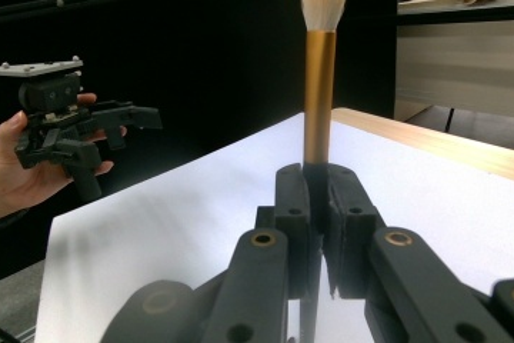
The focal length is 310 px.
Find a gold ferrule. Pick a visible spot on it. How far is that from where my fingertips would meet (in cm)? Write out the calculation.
Where the fingertips would meet: pixel (311, 189), depth ≈ 11.2 cm
Gold ferrule: pixel (319, 39), depth ≈ 7.1 cm
Ahead = object depth − fingertip depth = 7.1 − 11.2 = -4.1 cm
Right of the fingertips ≈ -0.1 cm
Down from the fingertips ≈ -3.7 cm
Straight-line distance = √(ahead² + right² + down²) = √((-4.1)² + (-0.1)² + (-3.7)²) = 5.5 cm
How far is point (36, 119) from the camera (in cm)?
31.5
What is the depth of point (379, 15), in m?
1.272
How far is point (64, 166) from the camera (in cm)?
35.5
